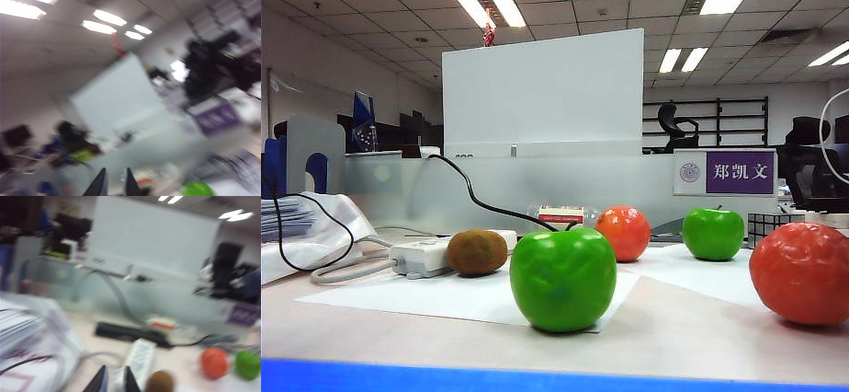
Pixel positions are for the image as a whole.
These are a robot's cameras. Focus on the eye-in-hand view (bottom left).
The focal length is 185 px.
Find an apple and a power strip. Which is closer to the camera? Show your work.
Apple: at (247, 365), depth: about 52.6 cm
Power strip: at (140, 355), depth: about 46.6 cm
Depths: 46.6 < 52.6
Closer: power strip
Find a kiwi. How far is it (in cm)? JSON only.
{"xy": [160, 381], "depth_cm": 37.5}
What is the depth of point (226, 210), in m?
4.625
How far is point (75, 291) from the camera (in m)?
0.677
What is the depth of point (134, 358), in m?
0.445
